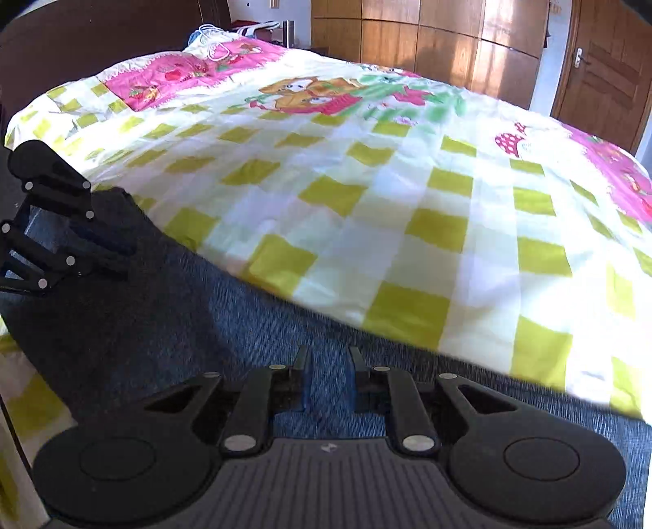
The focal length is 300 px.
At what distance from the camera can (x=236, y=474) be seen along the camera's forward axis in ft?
0.15

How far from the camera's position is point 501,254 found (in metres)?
0.24

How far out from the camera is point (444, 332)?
0.19 m

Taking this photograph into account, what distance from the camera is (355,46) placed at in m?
1.71

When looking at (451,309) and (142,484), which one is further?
(451,309)

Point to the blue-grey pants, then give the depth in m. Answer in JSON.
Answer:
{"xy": [203, 318], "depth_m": 0.203}

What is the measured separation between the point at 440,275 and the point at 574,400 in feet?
0.48

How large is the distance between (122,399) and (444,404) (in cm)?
18.8

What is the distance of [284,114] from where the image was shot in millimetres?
486

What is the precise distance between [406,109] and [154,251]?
50.4 cm

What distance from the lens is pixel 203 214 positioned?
0.28 metres

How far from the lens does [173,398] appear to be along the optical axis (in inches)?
2.86

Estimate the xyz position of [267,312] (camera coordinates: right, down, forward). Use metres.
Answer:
(-0.042, 0.022, 0.211)

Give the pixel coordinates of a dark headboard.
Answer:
(102, 36)

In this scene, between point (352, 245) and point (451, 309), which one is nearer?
point (451, 309)

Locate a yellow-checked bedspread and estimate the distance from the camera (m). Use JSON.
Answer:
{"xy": [407, 203], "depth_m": 0.294}

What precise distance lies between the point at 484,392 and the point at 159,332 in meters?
0.20

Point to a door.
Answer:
[602,81]

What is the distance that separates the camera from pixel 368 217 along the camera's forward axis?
27.6cm

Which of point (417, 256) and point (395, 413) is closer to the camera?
point (395, 413)

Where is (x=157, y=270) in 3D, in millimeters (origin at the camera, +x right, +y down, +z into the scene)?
(-142, -9, 228)
